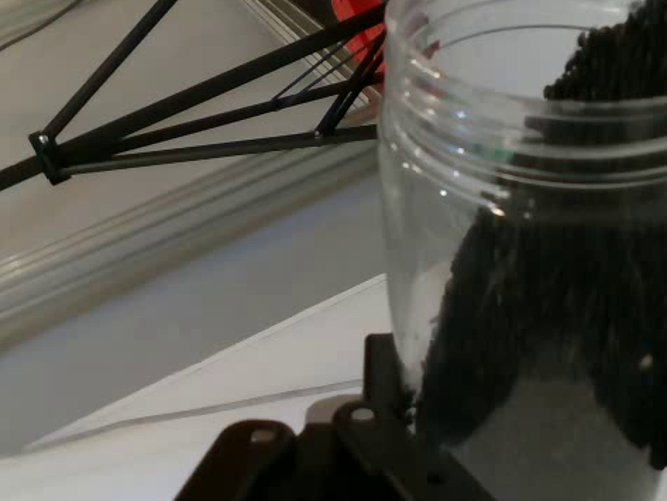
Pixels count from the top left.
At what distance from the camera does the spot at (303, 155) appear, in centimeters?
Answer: Roughly 124.0 cm
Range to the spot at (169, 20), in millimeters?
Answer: Roughly 2174 mm
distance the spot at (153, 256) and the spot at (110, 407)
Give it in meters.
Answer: Roughly 0.266 m
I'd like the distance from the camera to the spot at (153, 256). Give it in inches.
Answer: Roughly 46.6 in
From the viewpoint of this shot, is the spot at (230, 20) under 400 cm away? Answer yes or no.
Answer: Yes
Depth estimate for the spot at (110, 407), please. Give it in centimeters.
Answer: Roughly 97.7 cm
